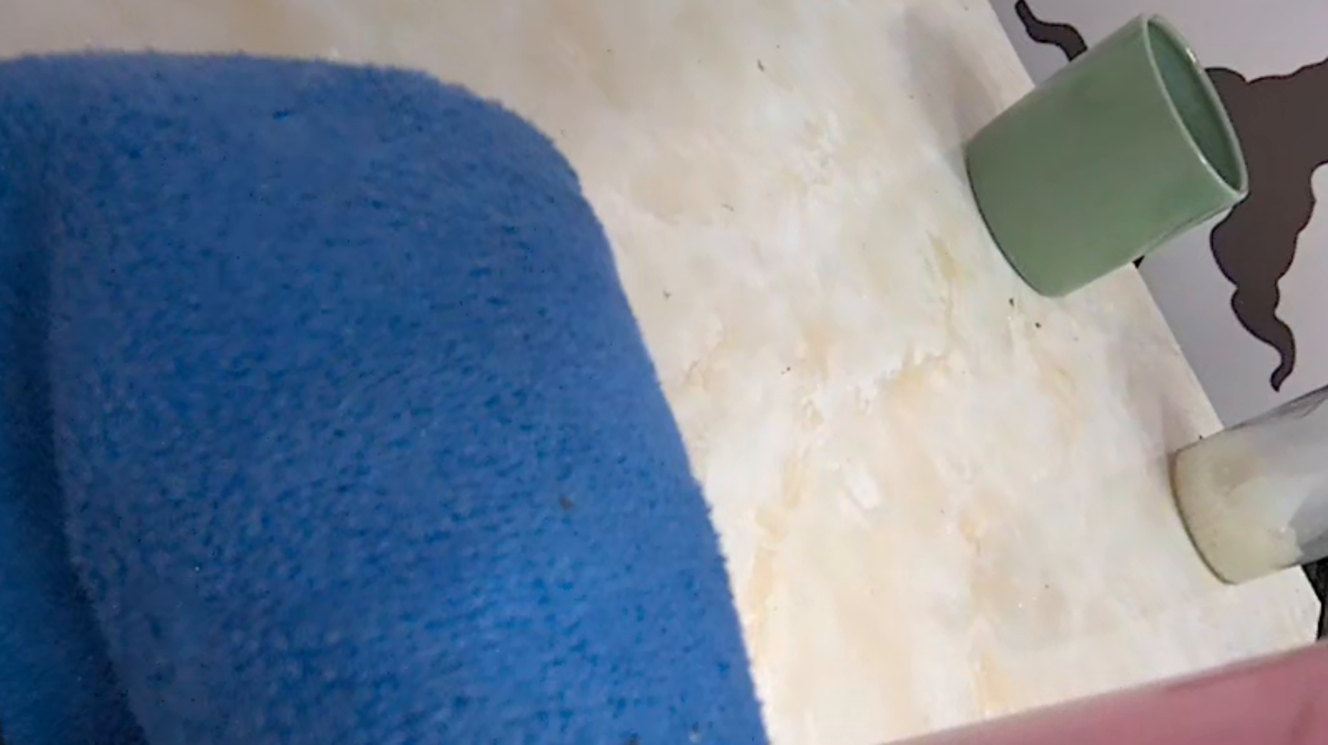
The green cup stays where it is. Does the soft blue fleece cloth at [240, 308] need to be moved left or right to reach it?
Right.
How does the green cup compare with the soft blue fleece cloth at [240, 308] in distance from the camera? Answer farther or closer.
Farther.
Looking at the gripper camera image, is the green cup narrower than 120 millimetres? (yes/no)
Yes.
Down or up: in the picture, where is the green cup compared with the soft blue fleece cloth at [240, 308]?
Up.
